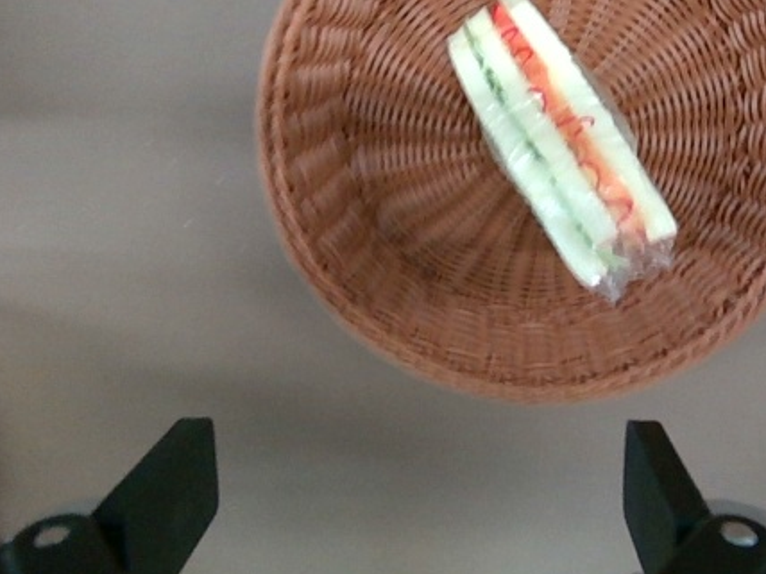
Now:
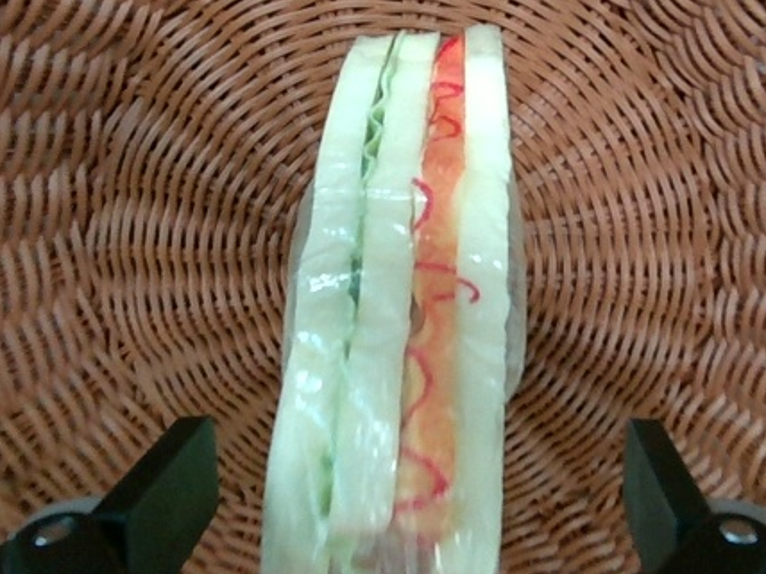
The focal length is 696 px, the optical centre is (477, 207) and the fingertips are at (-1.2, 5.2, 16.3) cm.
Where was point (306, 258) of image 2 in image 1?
[508, 155]
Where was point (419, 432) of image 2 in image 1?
[606, 191]
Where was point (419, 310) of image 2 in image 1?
[572, 144]
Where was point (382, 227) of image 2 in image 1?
[530, 121]
